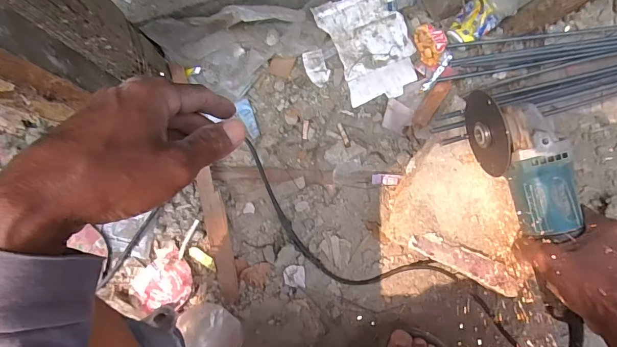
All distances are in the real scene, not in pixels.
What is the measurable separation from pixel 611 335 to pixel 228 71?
0.573 m

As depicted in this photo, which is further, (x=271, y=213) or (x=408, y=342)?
(x=271, y=213)

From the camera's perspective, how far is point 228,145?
0.277m

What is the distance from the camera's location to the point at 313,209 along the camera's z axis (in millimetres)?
589

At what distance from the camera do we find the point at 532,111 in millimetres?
420

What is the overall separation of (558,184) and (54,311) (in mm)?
451

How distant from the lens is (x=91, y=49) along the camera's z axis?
0.450 meters

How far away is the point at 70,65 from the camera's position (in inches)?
13.05

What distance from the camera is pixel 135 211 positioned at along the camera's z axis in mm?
222

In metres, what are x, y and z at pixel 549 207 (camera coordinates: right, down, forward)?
(0.257, 0.036, 0.412)

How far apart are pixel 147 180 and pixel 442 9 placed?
542mm

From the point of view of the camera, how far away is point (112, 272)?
0.579 m

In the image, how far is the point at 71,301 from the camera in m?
0.213

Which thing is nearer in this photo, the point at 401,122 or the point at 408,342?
the point at 408,342

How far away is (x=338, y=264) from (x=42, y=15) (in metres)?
0.463

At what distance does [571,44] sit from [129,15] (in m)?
0.638

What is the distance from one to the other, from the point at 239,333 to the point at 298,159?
0.269 meters

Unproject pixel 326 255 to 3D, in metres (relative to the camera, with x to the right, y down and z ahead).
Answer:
(0.027, 0.123, 0.581)

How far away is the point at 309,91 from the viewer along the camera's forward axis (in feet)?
2.043

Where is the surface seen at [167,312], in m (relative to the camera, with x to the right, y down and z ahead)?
(-0.137, 0.136, 0.378)
